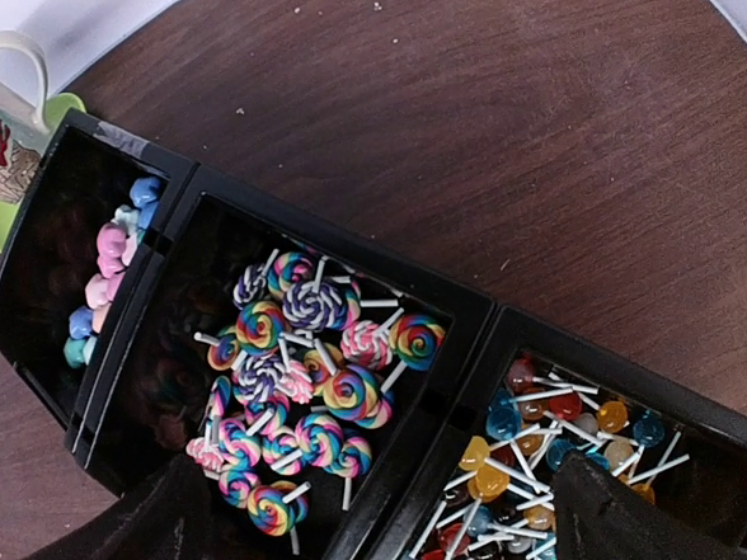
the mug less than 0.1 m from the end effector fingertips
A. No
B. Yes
A. No
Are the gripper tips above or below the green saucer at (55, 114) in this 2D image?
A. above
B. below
B. below
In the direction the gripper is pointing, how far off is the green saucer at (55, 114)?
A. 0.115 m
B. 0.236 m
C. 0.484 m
B. 0.236 m
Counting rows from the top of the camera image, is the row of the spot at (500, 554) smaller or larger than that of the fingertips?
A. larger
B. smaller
A. larger
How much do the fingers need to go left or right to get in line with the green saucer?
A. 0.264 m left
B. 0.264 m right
A. 0.264 m left
